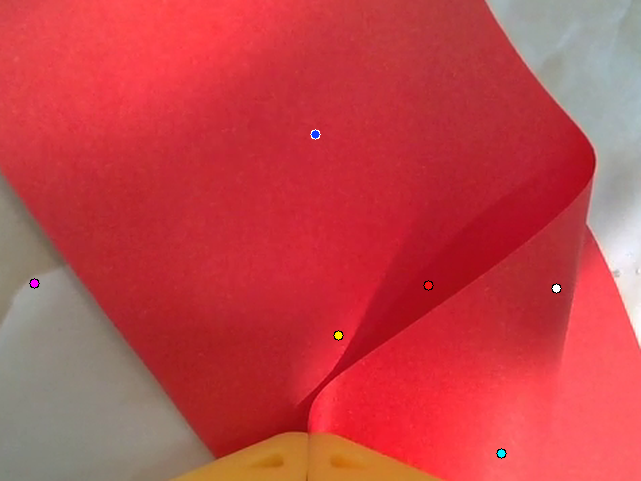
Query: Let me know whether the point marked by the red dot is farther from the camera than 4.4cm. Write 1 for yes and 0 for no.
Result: 1
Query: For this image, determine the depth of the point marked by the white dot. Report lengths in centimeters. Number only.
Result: 11.9
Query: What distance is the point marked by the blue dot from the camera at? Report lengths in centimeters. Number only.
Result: 9.4
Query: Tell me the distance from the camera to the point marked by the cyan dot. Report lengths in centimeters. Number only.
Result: 11.2
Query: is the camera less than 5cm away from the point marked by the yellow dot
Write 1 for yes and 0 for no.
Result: 0
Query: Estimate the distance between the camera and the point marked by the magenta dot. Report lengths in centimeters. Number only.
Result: 7.6
